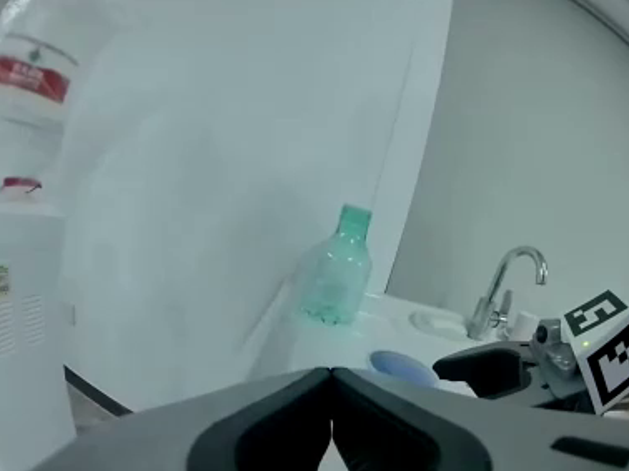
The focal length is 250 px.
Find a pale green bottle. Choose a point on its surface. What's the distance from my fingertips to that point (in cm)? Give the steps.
Where the fingertips would meet: pixel (347, 361), depth ≈ 11.0 cm
Pale green bottle: pixel (333, 285), depth ≈ 48.1 cm
Forward = object depth − fingertip depth = 48.1 − 11.0 = 37.1 cm
Right of the fingertips ≈ -0.2 cm
Down from the fingertips ≈ 2.2 cm
Straight-line distance = √(forward² + right² + down²) = √(37.1² + (-0.2)² + 2.2²) = 37.2 cm
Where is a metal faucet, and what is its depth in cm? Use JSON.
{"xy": [485, 317], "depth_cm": 57.4}
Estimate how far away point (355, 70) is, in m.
0.610
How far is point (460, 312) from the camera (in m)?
0.758
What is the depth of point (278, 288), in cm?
66.2
